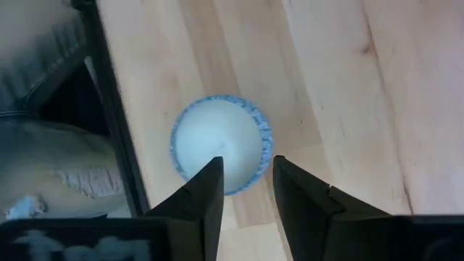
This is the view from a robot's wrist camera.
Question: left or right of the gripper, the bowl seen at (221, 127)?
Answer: left

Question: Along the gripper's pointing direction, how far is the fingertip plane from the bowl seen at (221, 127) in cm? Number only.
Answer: 3.6

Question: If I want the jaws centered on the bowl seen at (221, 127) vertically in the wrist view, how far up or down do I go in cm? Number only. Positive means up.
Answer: 0.7

